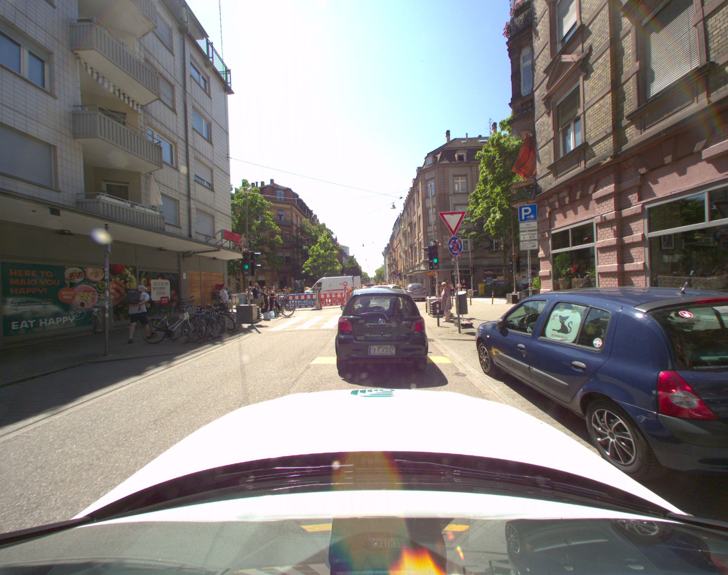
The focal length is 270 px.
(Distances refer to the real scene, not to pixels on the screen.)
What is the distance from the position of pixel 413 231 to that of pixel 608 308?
41659mm

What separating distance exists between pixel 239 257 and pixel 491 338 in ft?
55.3

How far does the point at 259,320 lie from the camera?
42.7 feet

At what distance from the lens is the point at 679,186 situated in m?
5.87

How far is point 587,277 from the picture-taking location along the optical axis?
8253 mm

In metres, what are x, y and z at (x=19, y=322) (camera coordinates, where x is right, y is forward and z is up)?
(-9.54, 7.43, -0.99)

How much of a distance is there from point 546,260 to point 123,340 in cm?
1457

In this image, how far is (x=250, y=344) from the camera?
7.80 m

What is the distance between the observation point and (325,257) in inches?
1511

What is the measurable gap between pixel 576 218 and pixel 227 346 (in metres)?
11.3

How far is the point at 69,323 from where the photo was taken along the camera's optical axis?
28.5ft

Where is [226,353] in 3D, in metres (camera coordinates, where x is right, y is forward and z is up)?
(-3.56, 6.79, -1.66)

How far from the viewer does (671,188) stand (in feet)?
19.8

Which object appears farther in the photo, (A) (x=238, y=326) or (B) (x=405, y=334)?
(A) (x=238, y=326)

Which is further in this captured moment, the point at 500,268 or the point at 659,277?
the point at 500,268

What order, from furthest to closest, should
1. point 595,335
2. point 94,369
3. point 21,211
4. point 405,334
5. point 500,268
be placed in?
point 500,268 → point 21,211 → point 94,369 → point 405,334 → point 595,335

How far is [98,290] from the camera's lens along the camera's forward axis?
963 cm

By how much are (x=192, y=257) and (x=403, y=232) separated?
4576 cm

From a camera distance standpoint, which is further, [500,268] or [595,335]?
[500,268]

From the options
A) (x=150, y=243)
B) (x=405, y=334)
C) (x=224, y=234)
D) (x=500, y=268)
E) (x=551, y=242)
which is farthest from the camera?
(x=500, y=268)

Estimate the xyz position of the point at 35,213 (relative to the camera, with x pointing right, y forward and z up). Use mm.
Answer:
(-8484, 6930, 1811)

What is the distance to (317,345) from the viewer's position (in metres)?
7.13

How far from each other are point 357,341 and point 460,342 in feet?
12.6
